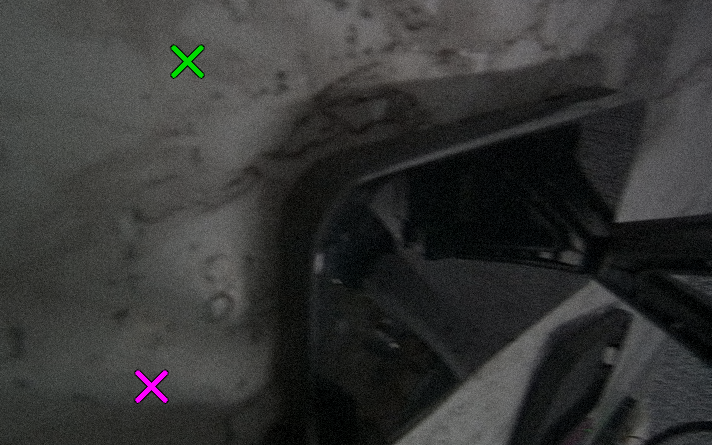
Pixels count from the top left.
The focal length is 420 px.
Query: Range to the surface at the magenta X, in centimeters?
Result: 6.9cm.
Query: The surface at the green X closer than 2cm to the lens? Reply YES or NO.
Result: NO.
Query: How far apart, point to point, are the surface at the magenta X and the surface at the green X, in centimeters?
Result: 4.9cm.
